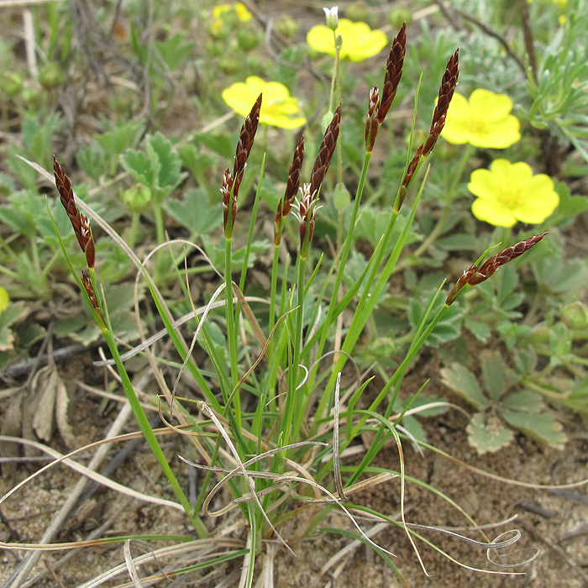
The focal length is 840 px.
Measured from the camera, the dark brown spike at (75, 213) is 13 cm away.
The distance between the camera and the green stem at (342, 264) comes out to 16 cm.
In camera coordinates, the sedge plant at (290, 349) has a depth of 15 cm.
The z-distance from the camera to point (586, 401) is 22 cm.
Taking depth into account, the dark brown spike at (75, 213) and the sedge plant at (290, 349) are 5 cm apart.
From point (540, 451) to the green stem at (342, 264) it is 9 cm.
